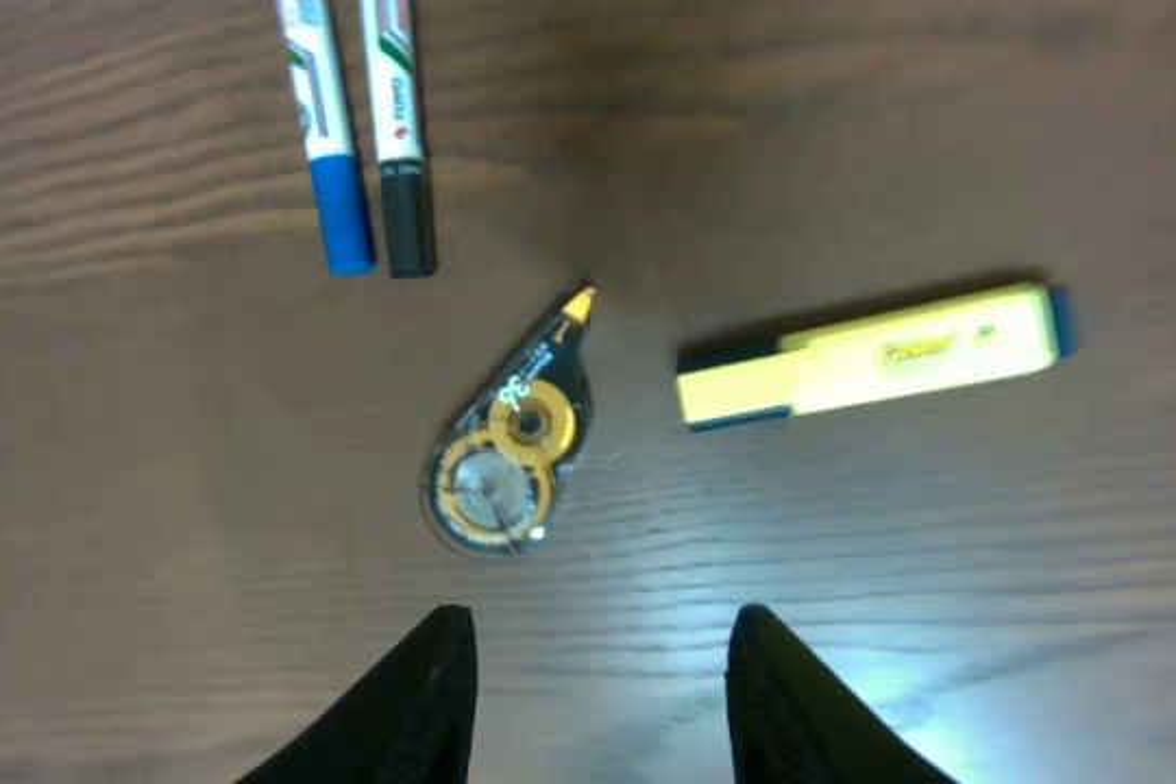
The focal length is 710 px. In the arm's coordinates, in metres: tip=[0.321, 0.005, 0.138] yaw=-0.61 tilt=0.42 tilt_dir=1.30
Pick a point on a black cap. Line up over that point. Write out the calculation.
Black cap: at (403, 173)
Going straight down, the gripper lands at: (657, 466)
Gap right in the picture ≈ -0.083 m
Gap up in the picture ≈ 0.097 m
Picture right, in the arm's axes = (cos(yaw), sin(yaw)) = (cos(-0.61), sin(-0.61)) = (0.820, -0.573)
Picture up, in the arm's axes = (-sin(yaw), cos(yaw)) = (0.573, 0.820)
Move = gap right * picture right + gap up * picture up = -0.083 * (0.820, -0.573) + 0.097 * (0.573, 0.820) = (-0.012, 0.127) m
Target = tip + move = (0.321, 0.005) + (-0.012, 0.127) = (0.309, 0.132) m
Length of the move = sqrt((-0.012)^2 + 0.127^2) = 0.128 m
Lined up before moving (within 0.02 m)? 0.128 >= 0.02, so no
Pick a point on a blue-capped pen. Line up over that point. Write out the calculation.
Blue-capped pen: at (340, 175)
Going straight down, the gripper lands at: (657, 466)
Gap right in the picture ≈ -0.106 m
Gap up in the picture ≈ 0.097 m
Picture right, in the arm's axes = (cos(yaw), sin(yaw)) = (cos(-0.61), sin(-0.61)) = (0.820, -0.573)
Picture up, in the arm's axes = (-sin(yaw), cos(yaw)) = (0.573, 0.820)
Move = gap right * picture right + gap up * picture up = -0.106 * (0.820, -0.573) + 0.097 * (0.573, 0.820) = (-0.031, 0.140) m
Target = tip + move = (0.321, 0.005) + (-0.031, 0.140) = (0.290, 0.145) m
Length of the move = sqrt((-0.031)^2 + 0.140^2) = 0.143 m
Lined up before moving (within 0.02 m)? 0.143 >= 0.02, so no
